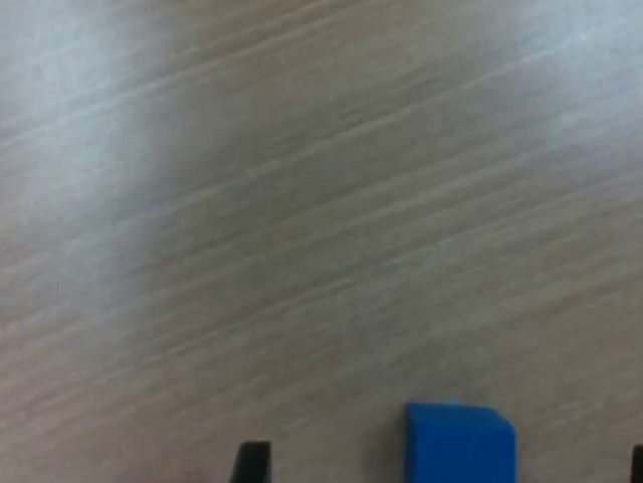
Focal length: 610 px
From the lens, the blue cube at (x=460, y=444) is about 15.6 centimeters away.
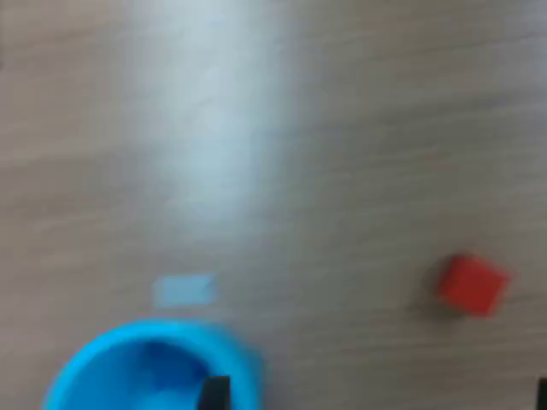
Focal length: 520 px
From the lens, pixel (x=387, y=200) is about 30.4 centimeters away.
